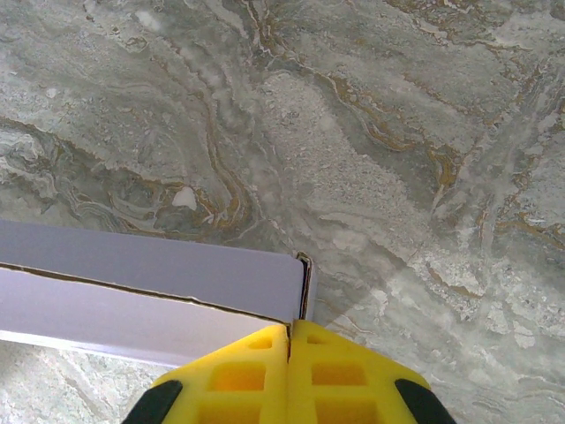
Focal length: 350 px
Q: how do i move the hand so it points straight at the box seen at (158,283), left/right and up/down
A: left: 35 mm; up: 15 mm
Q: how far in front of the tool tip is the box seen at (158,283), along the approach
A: 7 mm
